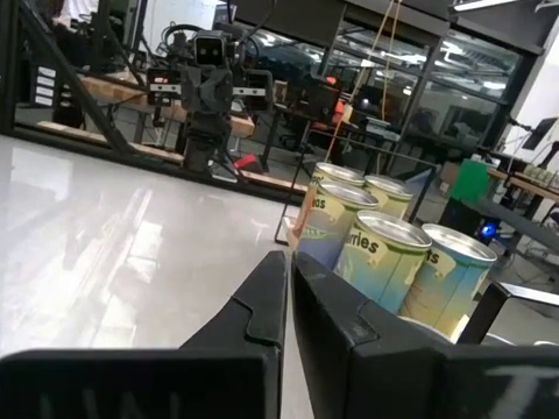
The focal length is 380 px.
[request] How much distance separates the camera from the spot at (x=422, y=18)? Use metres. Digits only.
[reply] 4.166
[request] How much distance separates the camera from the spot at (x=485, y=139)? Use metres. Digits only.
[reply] 4.523
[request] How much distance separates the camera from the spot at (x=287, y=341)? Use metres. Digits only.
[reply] 0.364
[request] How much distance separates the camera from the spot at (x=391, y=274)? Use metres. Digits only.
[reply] 0.311
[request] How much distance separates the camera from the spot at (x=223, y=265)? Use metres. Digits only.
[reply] 0.454
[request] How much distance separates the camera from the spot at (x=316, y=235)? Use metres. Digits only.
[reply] 0.415
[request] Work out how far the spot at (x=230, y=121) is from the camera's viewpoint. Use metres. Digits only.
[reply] 0.695
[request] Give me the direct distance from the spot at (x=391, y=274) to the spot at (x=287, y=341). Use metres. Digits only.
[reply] 0.123
